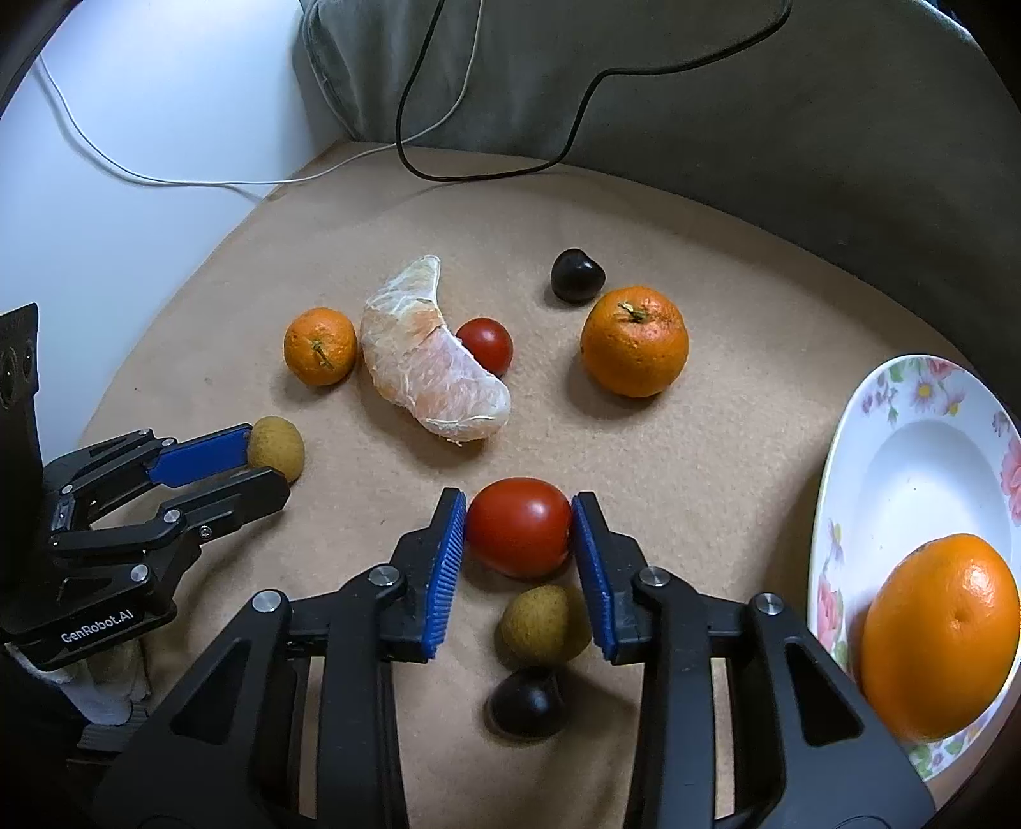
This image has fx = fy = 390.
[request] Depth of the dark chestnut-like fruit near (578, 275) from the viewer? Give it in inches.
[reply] Depth: 6.5 inches.
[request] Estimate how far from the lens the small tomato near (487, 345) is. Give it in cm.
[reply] Its depth is about 14.9 centimetres.
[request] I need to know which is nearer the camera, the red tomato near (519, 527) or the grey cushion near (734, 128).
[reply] The red tomato is closest.
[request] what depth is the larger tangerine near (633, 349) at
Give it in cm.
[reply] About 12.7 centimetres from the camera.
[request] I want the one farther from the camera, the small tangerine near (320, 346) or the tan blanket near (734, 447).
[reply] I'd go with the small tangerine.
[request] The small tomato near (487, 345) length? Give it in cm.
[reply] Roughly 2.4 centimetres at its longest.
